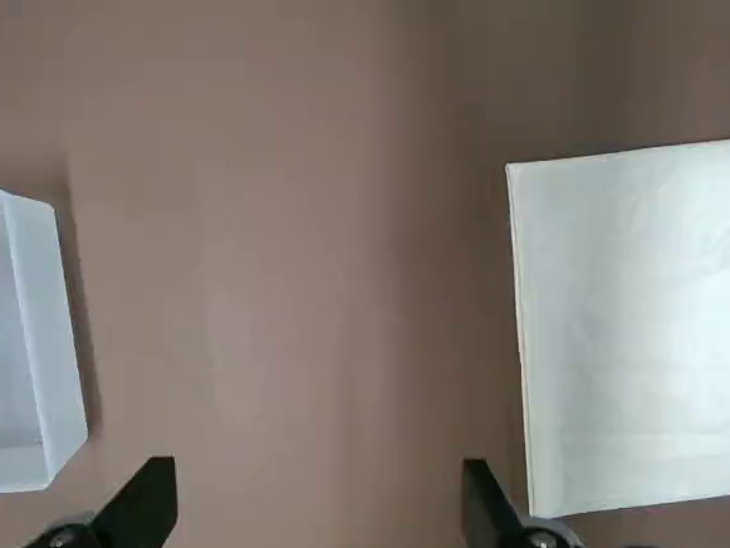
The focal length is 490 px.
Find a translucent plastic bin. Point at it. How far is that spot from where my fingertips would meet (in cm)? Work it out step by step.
Where the fingertips would meet: pixel (321, 466), depth: about 15.6 cm
Translucent plastic bin: pixel (14, 417), depth: about 61.2 cm
Ahead = object depth - fingertip depth = 61.2 - 15.6 = 45.6 cm
Right of the fingertips: about -41.4 cm
Down from the fingertips: about 8.8 cm
Total distance = sqrt(ahead^2 + right^2 + down^2) = sqrt(45.6^2 + (-41.4)^2 + 8.8^2) = 62.2 cm
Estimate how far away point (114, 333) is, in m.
0.60
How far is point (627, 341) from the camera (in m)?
0.62
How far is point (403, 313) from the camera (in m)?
0.61
